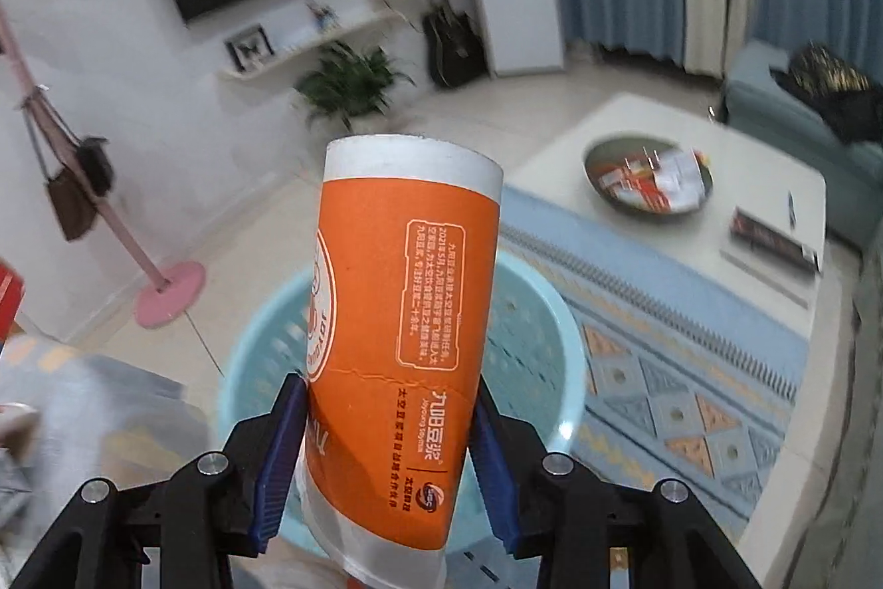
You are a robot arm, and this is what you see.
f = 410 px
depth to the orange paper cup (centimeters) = 9
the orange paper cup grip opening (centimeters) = 4
